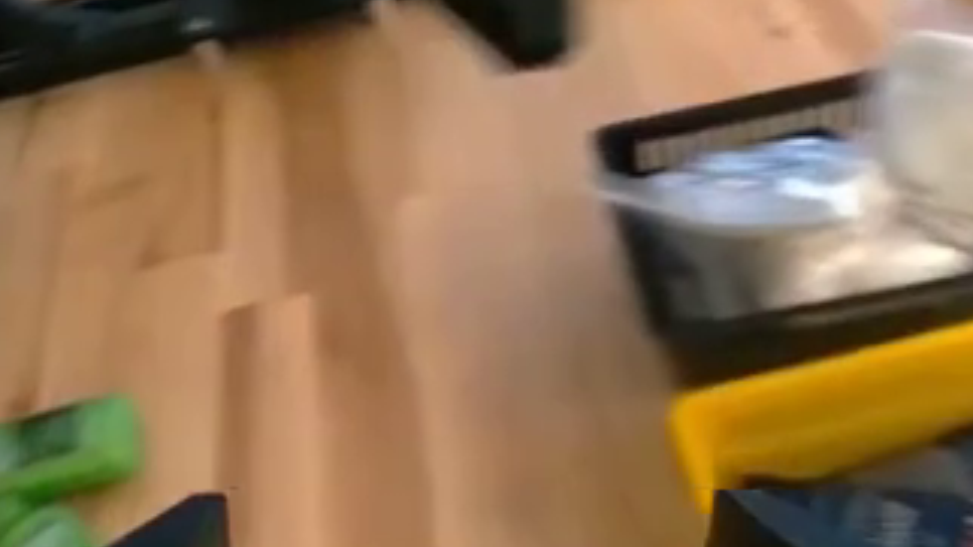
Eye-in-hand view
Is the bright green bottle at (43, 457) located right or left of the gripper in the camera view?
left
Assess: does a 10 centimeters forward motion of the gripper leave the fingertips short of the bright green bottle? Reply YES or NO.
YES
